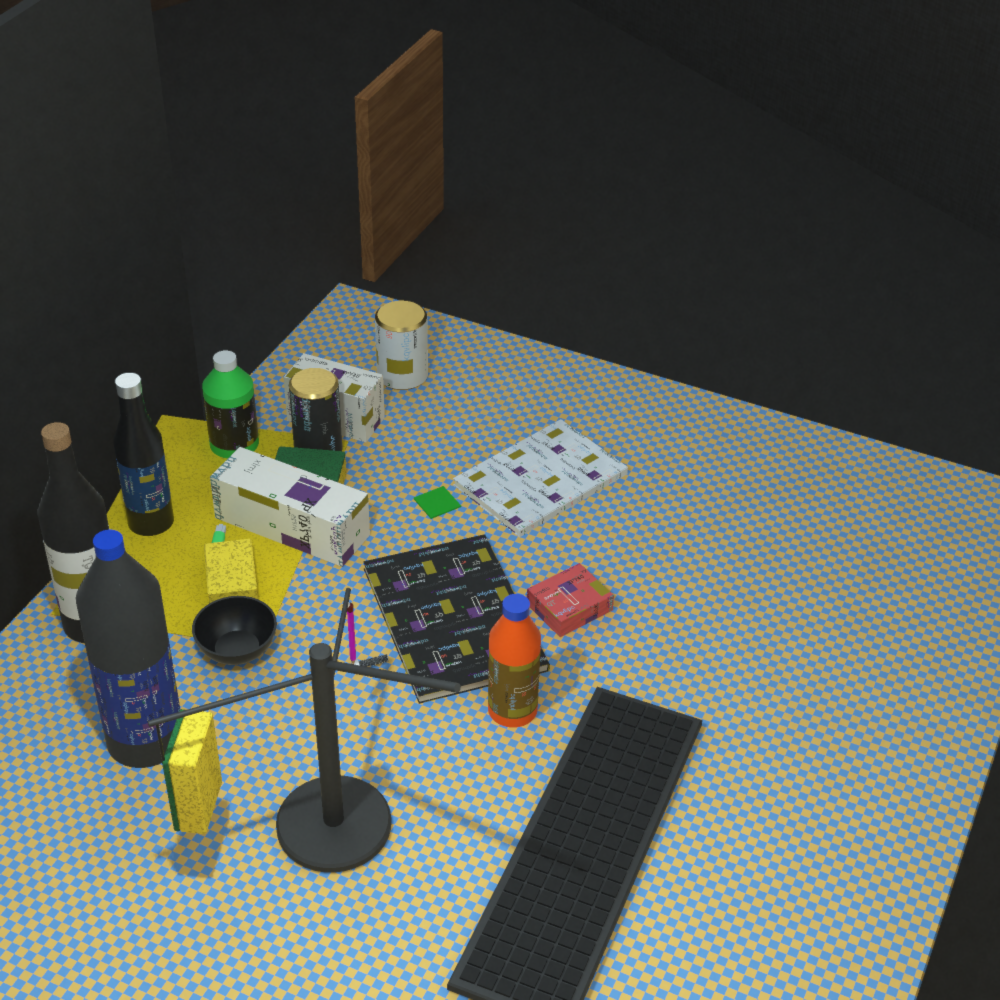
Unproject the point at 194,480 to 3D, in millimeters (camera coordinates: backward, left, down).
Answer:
(-2254, 411, -26)

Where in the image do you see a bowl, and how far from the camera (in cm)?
(234, 629), 204.1 cm

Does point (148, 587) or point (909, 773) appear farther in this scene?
point (909, 773)

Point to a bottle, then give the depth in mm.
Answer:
[127,652], 1763 mm

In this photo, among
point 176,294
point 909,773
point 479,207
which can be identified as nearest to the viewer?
point 909,773

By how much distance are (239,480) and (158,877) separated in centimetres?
56.2

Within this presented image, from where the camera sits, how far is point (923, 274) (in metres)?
3.97

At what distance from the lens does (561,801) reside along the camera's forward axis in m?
1.84

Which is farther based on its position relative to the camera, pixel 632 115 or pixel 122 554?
pixel 632 115

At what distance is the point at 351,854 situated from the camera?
1.79 m

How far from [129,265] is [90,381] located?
0.19m

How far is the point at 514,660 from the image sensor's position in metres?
1.87

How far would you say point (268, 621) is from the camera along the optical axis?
79.73 inches

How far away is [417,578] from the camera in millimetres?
2103

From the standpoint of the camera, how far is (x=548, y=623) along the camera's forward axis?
6.760 feet

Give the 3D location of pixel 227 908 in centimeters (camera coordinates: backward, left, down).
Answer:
(-175.0, 28.5, 42.7)

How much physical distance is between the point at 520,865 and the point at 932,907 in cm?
43.6

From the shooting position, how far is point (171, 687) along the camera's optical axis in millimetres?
1847

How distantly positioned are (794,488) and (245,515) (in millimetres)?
734
